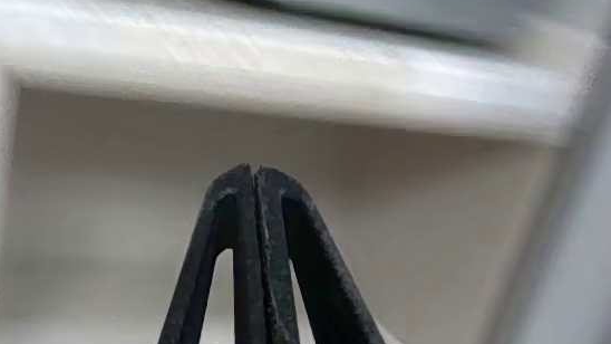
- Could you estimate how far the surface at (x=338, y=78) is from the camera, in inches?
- 24.5 in
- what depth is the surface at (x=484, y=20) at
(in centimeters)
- 81.9 cm
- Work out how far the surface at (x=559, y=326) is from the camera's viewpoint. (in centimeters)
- 80.8 cm
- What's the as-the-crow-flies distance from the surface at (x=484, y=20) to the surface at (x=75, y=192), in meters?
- 0.536 m
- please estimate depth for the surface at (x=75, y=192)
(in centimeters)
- 92.5 cm
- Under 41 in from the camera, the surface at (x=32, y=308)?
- Yes
